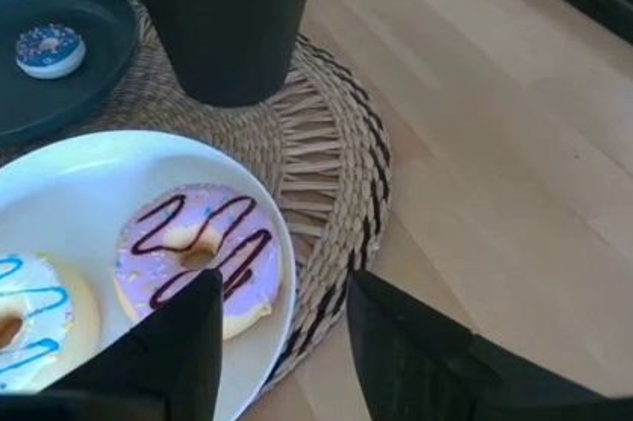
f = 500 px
- To centre the cream donut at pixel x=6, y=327 in the next shot, should the wrist yaw right or left?
- left
- Once the photo is flipped top to bottom, which side of the frame holds the cream donut, right or left?
- left
